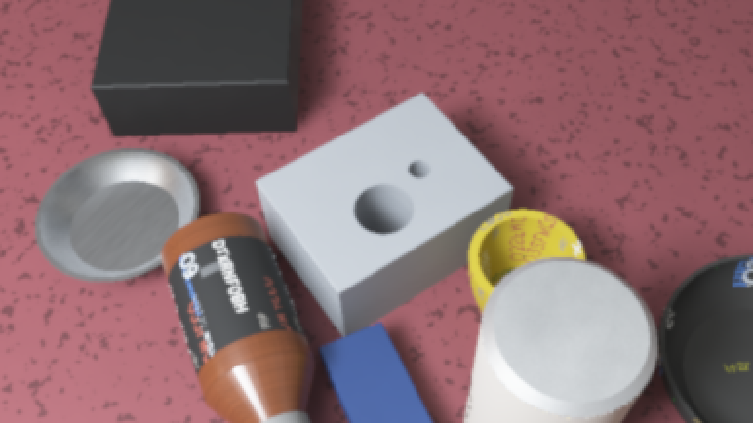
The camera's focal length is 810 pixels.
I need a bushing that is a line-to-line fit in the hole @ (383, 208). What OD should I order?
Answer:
1.2 in
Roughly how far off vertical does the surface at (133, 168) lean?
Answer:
42 degrees
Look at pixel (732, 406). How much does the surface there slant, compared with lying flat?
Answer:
0 degrees
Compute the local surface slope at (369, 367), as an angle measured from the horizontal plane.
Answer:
0 degrees
